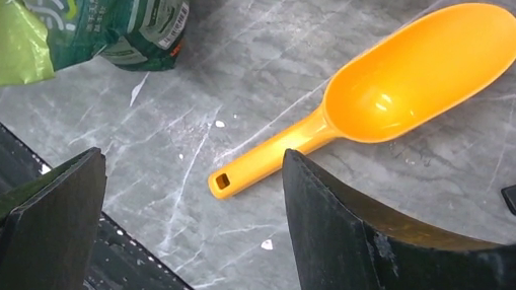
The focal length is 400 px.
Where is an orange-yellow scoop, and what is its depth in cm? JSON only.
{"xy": [448, 54], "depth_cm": 24.6}
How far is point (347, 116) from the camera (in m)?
0.275
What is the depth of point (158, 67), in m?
0.354
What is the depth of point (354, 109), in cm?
28.0
